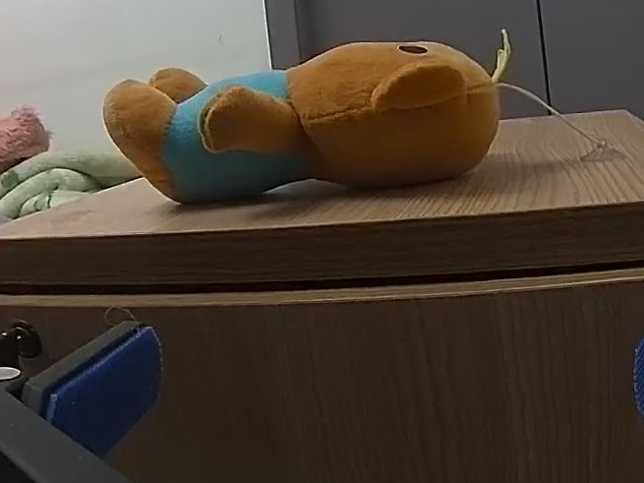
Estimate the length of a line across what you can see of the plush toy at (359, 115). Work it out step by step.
Physical size ≈ 20.2 cm
Endpoints: (112, 137), (498, 104)
Apparent size = √((498 - 112)² + (137 - 104)²) = 387 px
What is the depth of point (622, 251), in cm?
28.6
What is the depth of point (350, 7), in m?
1.485
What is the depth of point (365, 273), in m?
0.307
